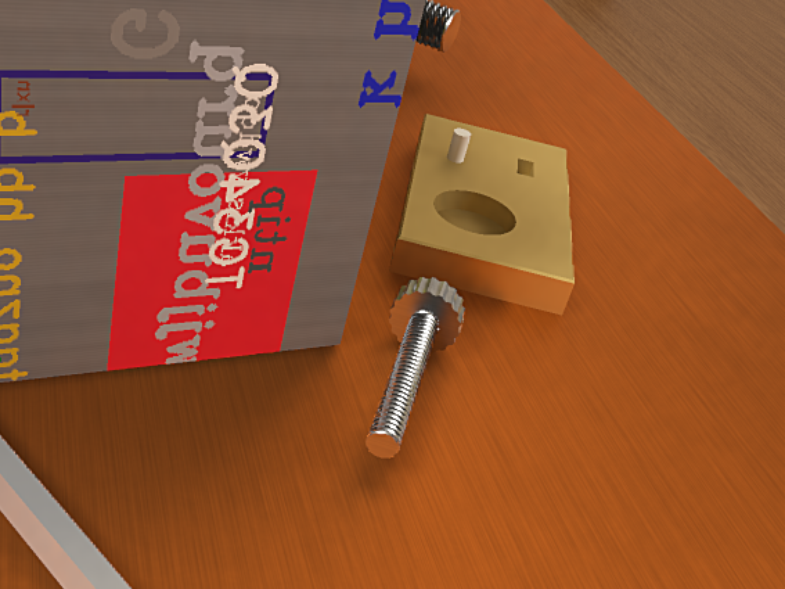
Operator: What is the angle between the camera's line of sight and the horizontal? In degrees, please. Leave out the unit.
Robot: 33
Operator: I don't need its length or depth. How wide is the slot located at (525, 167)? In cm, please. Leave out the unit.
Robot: 0.4
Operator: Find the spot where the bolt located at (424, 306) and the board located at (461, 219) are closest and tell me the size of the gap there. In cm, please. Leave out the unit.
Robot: 2.1
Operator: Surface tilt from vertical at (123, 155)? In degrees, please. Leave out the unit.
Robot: 0
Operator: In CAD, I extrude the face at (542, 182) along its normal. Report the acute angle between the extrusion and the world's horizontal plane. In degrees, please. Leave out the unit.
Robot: 90
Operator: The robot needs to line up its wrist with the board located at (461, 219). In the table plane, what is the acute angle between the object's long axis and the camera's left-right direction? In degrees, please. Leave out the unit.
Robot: 84
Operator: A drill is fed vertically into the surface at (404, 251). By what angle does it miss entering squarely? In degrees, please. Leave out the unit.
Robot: 90
